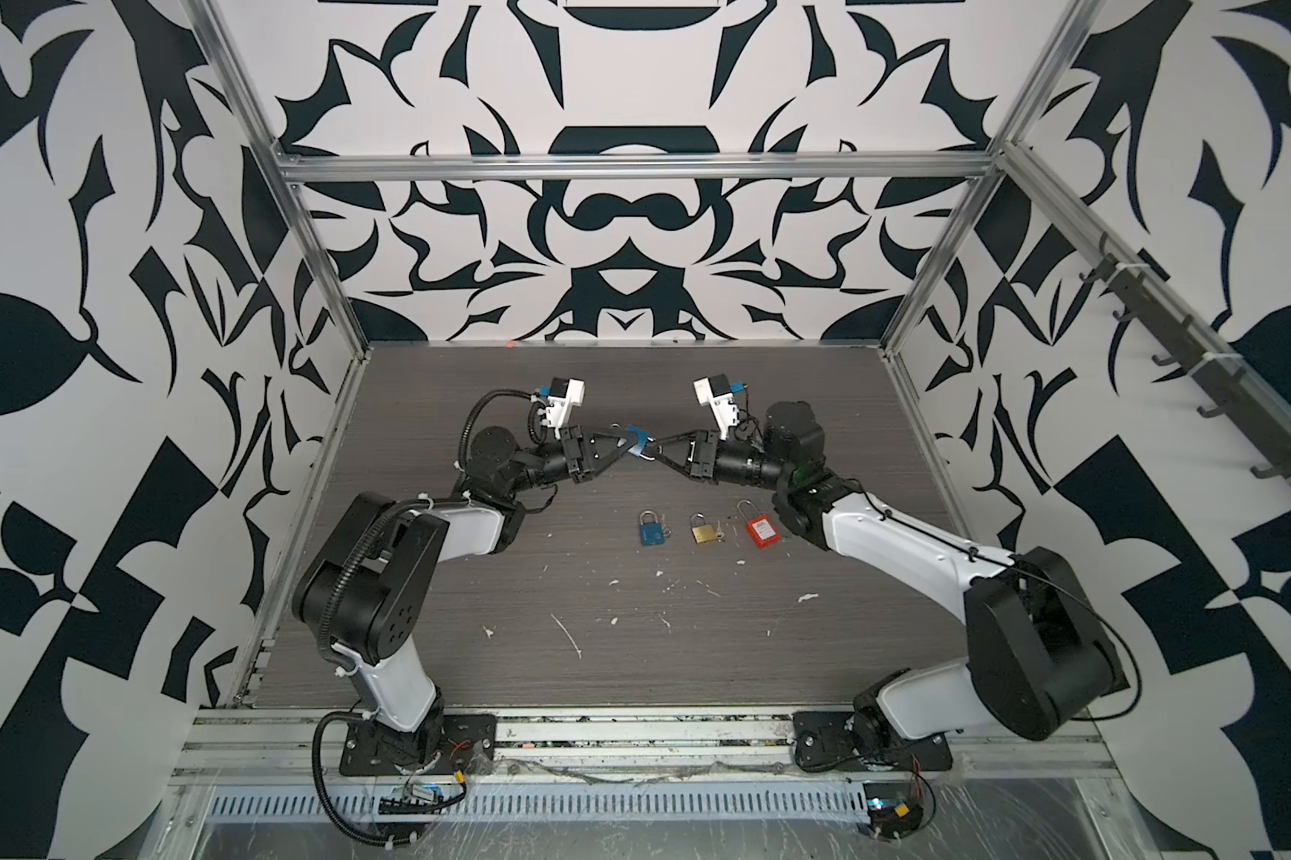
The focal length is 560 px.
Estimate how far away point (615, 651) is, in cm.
84.0
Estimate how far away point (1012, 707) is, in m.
0.455
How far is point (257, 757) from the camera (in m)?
0.747
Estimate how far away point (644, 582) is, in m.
0.907
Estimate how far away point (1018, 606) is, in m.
0.445
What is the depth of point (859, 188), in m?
1.011
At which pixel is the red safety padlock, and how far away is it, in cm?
(762, 536), 93.6 cm
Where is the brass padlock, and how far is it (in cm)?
(702, 531), 96.5 cm
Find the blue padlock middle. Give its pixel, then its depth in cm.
(652, 533), 95.0 cm
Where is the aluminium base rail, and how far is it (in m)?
(553, 743), 0.766 m
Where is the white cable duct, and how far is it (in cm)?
(773, 799), 72.3 cm
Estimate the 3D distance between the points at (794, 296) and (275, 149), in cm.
100.8
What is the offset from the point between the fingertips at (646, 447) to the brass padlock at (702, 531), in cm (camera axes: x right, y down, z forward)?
11.1, 15.9, 18.3
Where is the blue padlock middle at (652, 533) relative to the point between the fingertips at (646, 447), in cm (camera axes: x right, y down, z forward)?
2.5, 15.8, 16.9
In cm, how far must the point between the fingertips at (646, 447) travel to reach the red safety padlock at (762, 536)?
30.3
